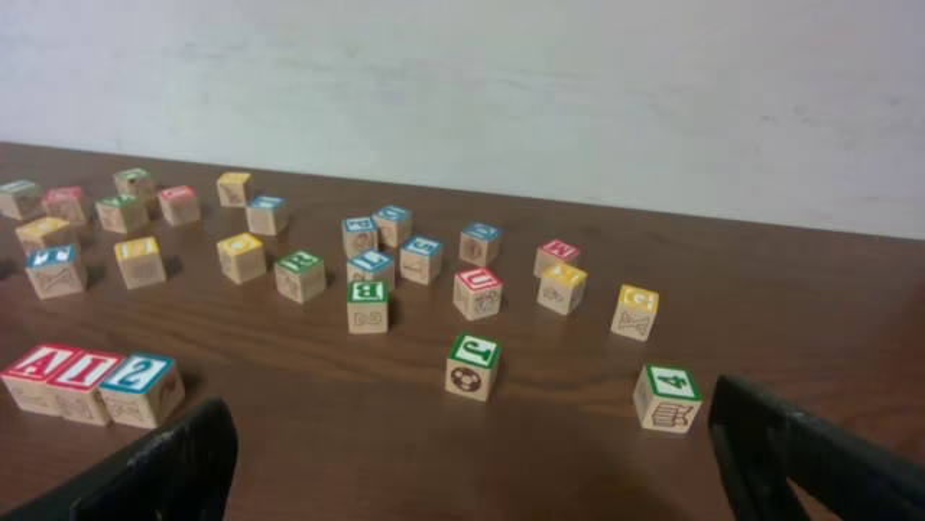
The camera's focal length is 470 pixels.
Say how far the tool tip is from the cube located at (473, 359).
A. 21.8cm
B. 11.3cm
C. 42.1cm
A.
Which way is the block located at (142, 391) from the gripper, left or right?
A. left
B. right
A.
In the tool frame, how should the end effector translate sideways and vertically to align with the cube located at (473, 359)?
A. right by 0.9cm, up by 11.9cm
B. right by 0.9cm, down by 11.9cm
B.
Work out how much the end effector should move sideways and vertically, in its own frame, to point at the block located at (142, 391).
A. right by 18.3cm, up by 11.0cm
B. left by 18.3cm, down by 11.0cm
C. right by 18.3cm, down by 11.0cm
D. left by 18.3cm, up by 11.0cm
B.
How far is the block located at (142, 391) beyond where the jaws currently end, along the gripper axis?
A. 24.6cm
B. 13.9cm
B.
